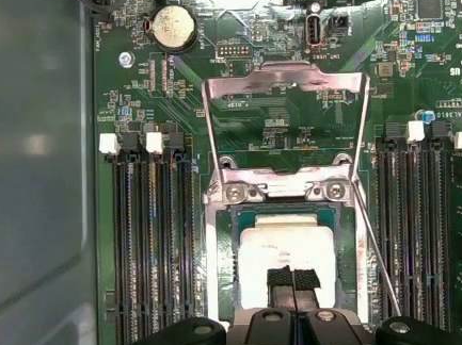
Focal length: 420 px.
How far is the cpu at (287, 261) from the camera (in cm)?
19.1
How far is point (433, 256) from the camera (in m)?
0.197
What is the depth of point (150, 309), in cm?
19.9
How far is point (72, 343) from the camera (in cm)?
18.1
